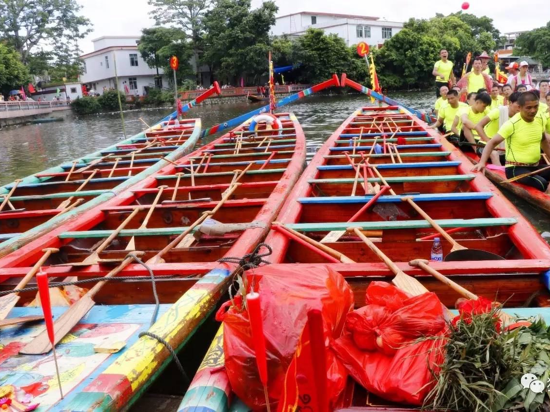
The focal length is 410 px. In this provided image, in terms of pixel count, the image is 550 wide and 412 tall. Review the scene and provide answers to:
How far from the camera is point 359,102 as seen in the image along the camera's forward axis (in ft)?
87.2

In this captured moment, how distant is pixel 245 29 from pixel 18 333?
3287 centimetres

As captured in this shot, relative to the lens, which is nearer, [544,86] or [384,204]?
[384,204]

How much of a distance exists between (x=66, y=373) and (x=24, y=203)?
3920mm

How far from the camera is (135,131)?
66.2 feet

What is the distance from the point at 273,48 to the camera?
33.9 meters

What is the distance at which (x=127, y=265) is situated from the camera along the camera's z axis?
291cm

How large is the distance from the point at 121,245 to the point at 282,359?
119 inches

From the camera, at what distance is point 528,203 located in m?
5.11

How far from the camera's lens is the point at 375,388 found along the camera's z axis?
157 cm

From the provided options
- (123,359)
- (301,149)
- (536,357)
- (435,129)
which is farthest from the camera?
(435,129)

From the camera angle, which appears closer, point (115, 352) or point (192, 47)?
point (115, 352)

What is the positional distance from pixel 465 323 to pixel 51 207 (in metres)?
5.20

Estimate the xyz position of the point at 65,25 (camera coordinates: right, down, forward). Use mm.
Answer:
(-20537, -17770, 40888)

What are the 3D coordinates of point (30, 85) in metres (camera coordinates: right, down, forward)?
(-21.74, -10.74, 37.21)

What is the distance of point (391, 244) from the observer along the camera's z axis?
3359 mm

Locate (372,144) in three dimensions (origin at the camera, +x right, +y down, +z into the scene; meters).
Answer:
(1.66, -1.05, 6.92)

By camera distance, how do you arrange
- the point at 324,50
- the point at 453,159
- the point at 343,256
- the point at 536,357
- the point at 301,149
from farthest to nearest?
the point at 324,50
the point at 301,149
the point at 453,159
the point at 343,256
the point at 536,357

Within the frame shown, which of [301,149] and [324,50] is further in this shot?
[324,50]

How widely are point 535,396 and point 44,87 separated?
49.7m

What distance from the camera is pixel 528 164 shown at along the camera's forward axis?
5.02m

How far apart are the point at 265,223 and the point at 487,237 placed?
1899 mm

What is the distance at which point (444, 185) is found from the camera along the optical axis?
470 centimetres
